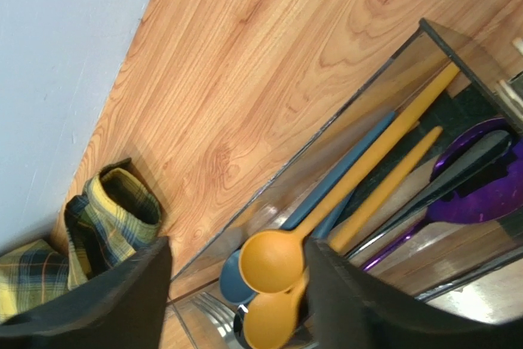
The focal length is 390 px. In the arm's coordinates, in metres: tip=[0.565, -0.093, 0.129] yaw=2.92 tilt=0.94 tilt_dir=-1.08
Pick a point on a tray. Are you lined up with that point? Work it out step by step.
Tray: at (436, 34)
Spot straight below the gripper: (355, 201)
Offset right in the picture ≈ 0.056 m
Offset up in the picture ≈ 0.073 m
Picture right, in the arm's axes = (cos(yaw), sin(yaw)) = (cos(2.92), sin(2.92)) = (-0.976, 0.220)
Picture up, in the arm's axes = (-sin(yaw), cos(yaw)) = (-0.220, -0.976)
Move = offset right × picture right + offset up × picture up = 0.056 × (-0.976, 0.220) + 0.073 × (-0.220, -0.976) = (-0.071, -0.059) m
Target = tip + move = (0.565, -0.093) + (-0.071, -0.059) = (0.494, -0.152) m
Length of the move = √((-0.071)² + (-0.059)²) = 0.092 m
Lined up (within 0.02 m)? 0.092 ≥ 0.02, so no
